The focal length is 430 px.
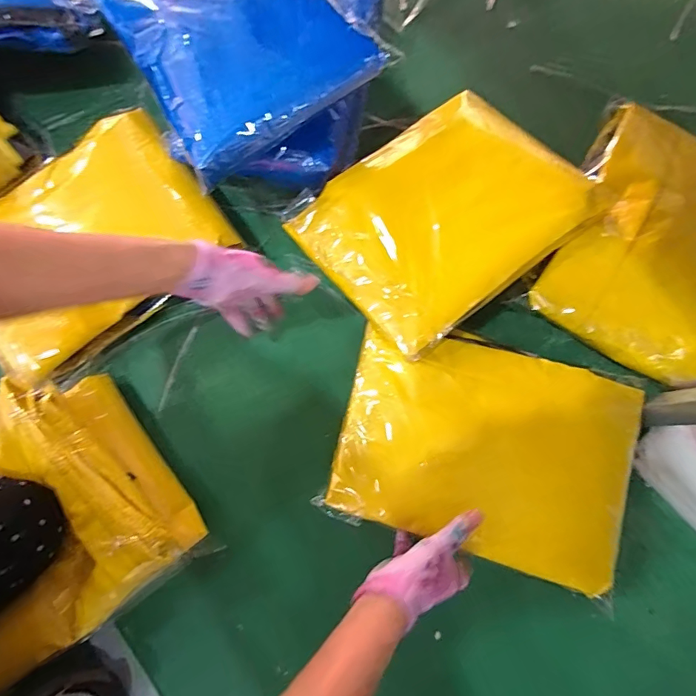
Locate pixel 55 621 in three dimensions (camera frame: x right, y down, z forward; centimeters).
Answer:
(-29.7, 27.7, 43.9)

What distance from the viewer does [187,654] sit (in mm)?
493

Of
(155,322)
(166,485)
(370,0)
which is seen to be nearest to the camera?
(166,485)

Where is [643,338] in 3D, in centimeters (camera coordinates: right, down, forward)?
(35.0, -1.2, 51.2)

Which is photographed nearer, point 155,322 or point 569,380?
point 569,380

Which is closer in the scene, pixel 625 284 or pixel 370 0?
pixel 625 284

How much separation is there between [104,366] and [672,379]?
0.710 m

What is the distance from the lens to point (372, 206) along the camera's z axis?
20.76 inches

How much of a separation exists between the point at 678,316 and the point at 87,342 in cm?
71.1

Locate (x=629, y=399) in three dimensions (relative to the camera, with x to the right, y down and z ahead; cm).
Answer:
(32.6, 6.0, 50.2)

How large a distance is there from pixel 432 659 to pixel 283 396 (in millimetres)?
348

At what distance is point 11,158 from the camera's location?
0.589 meters

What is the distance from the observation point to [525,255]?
498mm

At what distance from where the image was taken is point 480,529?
1.526 ft

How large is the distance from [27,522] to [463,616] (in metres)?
0.475

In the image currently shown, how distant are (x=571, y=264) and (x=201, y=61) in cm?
49.4

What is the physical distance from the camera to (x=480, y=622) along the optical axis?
49.8cm

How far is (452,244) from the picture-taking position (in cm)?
49.8

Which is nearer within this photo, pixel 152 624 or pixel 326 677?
pixel 326 677

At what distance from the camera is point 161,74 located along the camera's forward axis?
501mm

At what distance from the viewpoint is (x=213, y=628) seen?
0.507 meters

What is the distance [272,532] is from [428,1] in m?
0.838

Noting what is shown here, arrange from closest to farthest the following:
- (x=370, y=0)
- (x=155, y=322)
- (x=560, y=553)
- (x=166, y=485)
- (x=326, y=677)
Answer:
(x=326, y=677)
(x=560, y=553)
(x=166, y=485)
(x=155, y=322)
(x=370, y=0)
